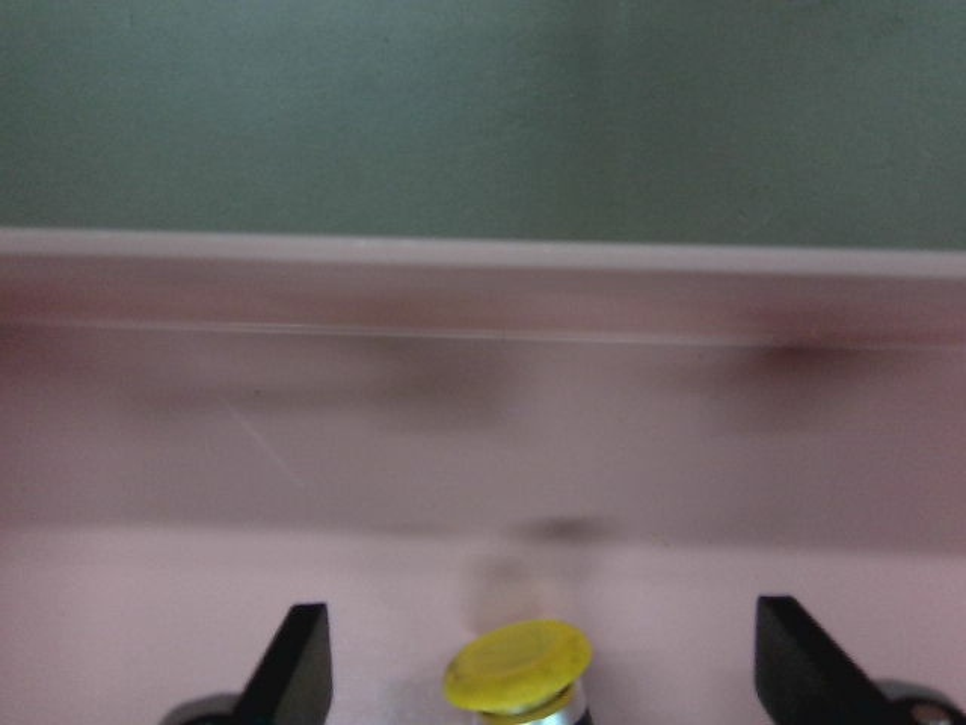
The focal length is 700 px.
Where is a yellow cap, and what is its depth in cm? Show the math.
Pixel: (518, 665)
Edge pixels: (444, 689), (590, 647)
Size in the image = √((590 - 444)² + (689 - 647)²) = 152 px
Actual size ≈ 3.8 cm
Depth = focal length × actual size / size in the image = 700 × 3.8 / 152 = 17.5 cm
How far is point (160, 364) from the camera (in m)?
0.199
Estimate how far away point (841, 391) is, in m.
0.192
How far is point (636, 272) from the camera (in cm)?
10.3
